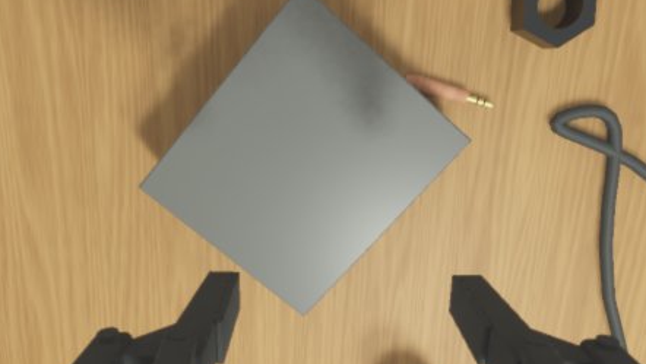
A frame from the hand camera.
Query: Based on the hand-eye camera, up or down to aim at the plug?
Result: Up
Query: does the gripper need to shift left to line up with the plug
Result: No
Query: From this vantage point, how far off is the plug?
Result: 25 cm
